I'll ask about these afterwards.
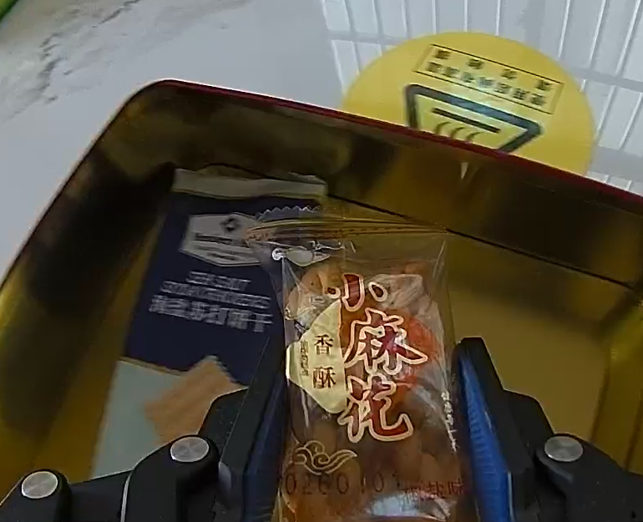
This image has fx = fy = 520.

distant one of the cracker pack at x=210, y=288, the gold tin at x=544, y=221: the cracker pack
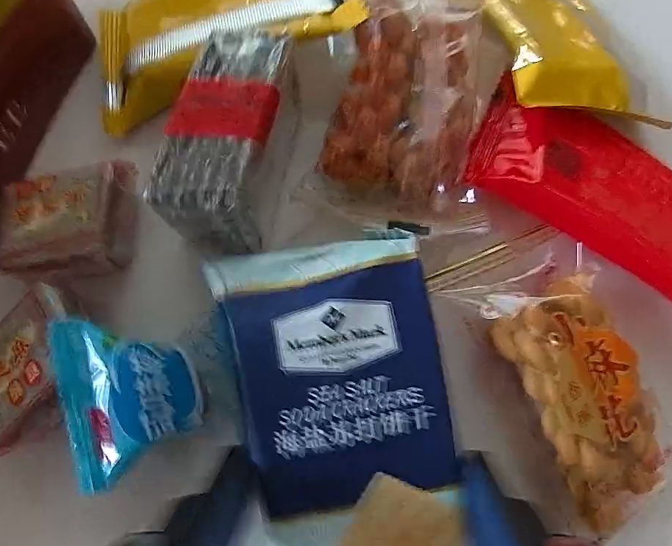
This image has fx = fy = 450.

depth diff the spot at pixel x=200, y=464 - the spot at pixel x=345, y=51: -44 mm
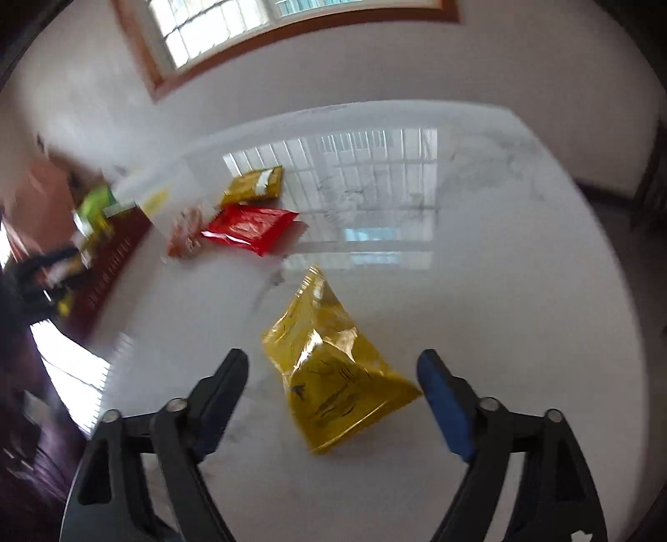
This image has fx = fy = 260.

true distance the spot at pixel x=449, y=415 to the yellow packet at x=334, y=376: 47 mm
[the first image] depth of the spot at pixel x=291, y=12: 231 mm
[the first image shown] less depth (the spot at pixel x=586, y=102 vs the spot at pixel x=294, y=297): the spot at pixel x=294, y=297
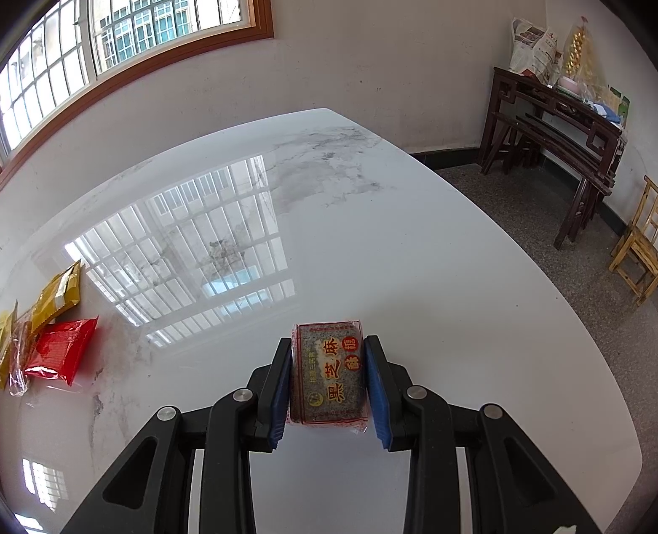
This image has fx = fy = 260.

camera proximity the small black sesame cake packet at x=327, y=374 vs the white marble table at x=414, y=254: the small black sesame cake packet
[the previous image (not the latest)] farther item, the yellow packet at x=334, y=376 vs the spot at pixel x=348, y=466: the spot at pixel x=348, y=466
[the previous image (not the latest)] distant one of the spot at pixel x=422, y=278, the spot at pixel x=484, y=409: the spot at pixel x=422, y=278
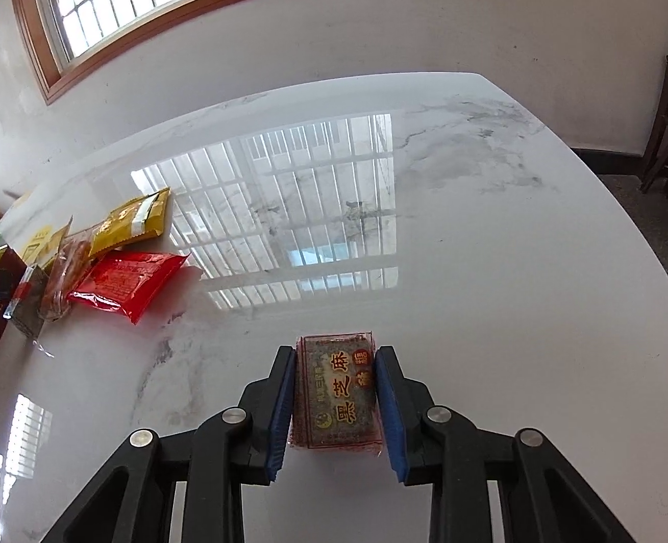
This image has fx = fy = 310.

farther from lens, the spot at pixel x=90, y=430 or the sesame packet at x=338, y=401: the spot at pixel x=90, y=430
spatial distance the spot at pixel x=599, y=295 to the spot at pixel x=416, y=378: 123 mm
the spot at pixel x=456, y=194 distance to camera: 207 mm
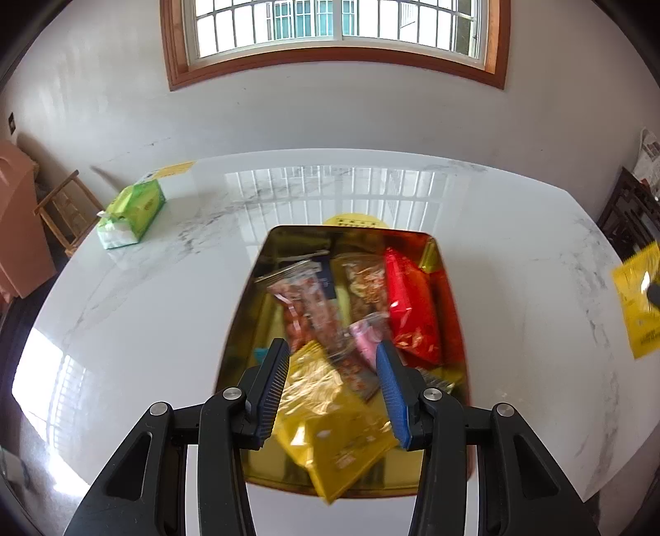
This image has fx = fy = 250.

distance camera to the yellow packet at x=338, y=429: 128 mm
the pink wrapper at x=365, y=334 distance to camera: 185 mm
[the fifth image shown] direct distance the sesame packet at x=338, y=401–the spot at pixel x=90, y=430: 157 mm
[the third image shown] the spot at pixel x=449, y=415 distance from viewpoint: 73 mm
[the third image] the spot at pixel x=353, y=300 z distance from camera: 181 mm
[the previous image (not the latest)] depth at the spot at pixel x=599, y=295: 134 mm
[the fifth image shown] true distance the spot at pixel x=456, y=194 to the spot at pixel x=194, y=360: 199 mm
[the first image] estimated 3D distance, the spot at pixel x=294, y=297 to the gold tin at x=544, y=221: 67 mm
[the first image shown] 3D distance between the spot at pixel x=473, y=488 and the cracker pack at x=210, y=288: 92 mm
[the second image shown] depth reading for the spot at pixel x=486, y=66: 150 mm
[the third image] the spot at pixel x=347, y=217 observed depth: 233 mm
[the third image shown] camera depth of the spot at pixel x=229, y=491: 116 mm
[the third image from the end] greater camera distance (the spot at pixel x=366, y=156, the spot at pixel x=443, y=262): the spot at pixel x=366, y=156
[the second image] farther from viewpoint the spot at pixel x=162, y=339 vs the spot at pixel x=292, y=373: the spot at pixel x=162, y=339
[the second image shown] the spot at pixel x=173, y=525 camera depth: 76 mm
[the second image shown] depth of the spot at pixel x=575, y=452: 116 mm
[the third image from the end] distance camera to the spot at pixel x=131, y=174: 354 mm
